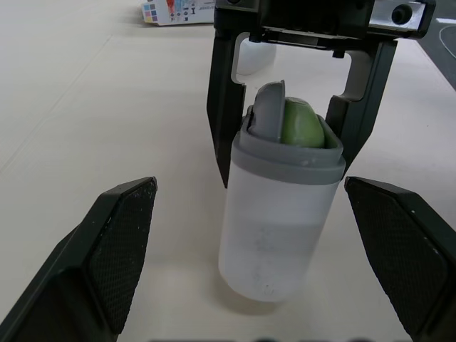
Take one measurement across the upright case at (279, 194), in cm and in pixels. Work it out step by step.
Actual size ≈ 4.1 cm
Edge pixels: (229, 175), (328, 213)
Apparent size = √((328 − 229)² + (213 − 175)²) = 106 px
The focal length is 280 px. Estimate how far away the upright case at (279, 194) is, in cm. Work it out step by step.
Depth = focal length × actual size / apparent size = 280 × 4.1 / 106 = 10.8 cm
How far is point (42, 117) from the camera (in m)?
0.244
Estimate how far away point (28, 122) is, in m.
0.238
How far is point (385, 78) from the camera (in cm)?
10.9
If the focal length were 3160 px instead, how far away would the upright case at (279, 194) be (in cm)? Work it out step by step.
Depth = focal length × actual size / apparent size = 3160 × 4.1 / 106 = 122.2 cm
